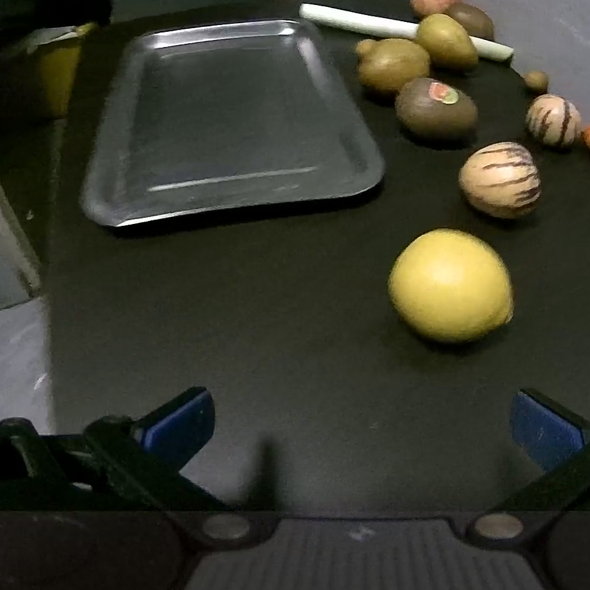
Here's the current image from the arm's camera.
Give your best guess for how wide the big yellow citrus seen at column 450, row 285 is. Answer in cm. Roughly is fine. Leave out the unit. 6
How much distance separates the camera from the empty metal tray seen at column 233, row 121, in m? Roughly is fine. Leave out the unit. 0.35
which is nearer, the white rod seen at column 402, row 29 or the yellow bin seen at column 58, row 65 white rod
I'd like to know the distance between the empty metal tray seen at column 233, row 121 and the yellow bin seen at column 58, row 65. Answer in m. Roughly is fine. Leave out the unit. 1.51
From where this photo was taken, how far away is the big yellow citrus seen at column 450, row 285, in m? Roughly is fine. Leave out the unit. 0.22
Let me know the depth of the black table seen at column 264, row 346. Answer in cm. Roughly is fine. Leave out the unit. 24
